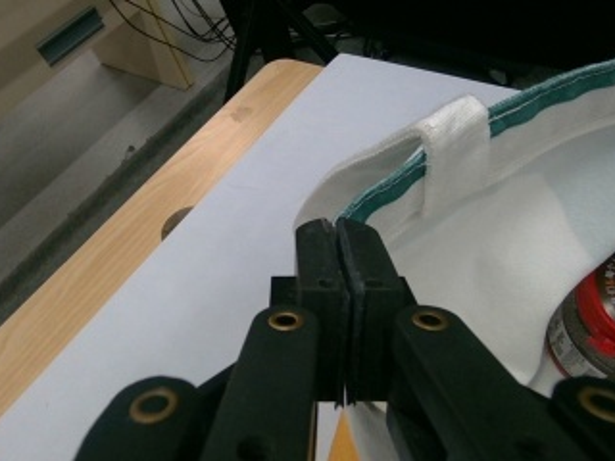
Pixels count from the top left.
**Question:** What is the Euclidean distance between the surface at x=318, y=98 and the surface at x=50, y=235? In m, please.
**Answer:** 1.179 m

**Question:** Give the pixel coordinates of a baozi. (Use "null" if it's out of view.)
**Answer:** null

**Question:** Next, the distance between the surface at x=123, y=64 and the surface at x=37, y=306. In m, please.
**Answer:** 1.574 m

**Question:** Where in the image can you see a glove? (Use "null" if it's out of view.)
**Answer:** null

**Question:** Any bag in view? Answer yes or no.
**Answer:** yes

